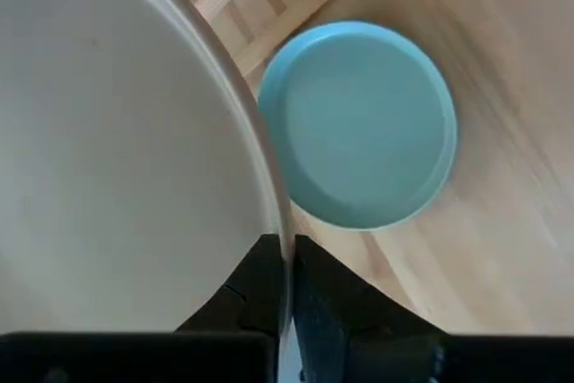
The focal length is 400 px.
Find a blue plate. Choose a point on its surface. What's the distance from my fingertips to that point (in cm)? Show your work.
Where the fingertips would meet: pixel (290, 254), depth ≈ 11.0 cm
Blue plate: pixel (356, 105), depth ≈ 36.0 cm
Ahead = object depth - fingertip depth = 36.0 - 11.0 = 25.0 cm
Right of the fingertips ≈ 8.2 cm
Down from the fingertips ≈ -9.0 cm
Distance = sqrt(ahead^2 + right^2 + down^2) = sqrt(25.0^2 + 8.2^2 + (-9.0)^2) = 27.8 cm
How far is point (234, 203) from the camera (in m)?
0.117
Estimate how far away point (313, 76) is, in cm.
37.4
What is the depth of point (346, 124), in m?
0.372
